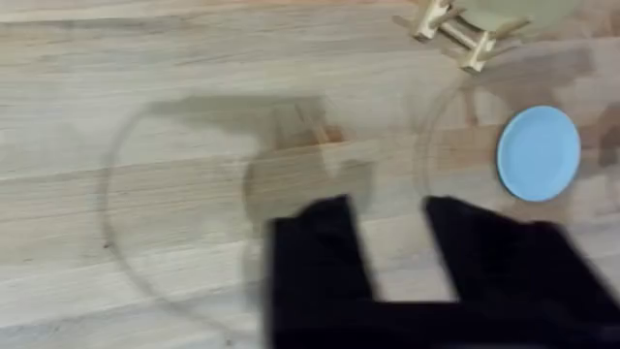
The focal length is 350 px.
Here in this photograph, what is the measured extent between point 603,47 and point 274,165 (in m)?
0.43

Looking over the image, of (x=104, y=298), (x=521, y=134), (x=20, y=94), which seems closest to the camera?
(x=20, y=94)

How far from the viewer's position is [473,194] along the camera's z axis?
0.42m

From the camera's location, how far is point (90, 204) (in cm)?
33.9

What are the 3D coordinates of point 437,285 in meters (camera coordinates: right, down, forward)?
(0.156, 0.129, 0.424)

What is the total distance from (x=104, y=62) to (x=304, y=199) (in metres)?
0.23

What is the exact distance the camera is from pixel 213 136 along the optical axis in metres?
0.35

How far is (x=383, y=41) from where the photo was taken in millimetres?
380

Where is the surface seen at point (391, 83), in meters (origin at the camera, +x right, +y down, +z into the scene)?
(0.093, -0.103, 0.387)

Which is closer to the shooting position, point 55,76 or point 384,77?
point 55,76

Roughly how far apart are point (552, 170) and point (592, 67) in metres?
0.14

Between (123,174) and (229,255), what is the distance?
131mm

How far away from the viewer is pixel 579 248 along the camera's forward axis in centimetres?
46.1

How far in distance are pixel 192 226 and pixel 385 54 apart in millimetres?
273

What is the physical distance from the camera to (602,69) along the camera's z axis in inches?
17.27

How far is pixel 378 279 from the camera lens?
0.41 meters

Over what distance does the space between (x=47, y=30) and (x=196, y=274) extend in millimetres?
266

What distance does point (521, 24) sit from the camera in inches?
13.51

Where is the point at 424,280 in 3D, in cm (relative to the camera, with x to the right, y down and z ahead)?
(14.0, 12.2, 42.0)

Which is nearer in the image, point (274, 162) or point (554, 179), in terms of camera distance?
point (274, 162)

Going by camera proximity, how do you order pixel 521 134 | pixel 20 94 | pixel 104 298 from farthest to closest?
pixel 521 134 → pixel 104 298 → pixel 20 94

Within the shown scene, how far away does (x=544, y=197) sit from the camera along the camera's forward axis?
1.426 ft

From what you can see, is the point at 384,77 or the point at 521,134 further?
the point at 521,134
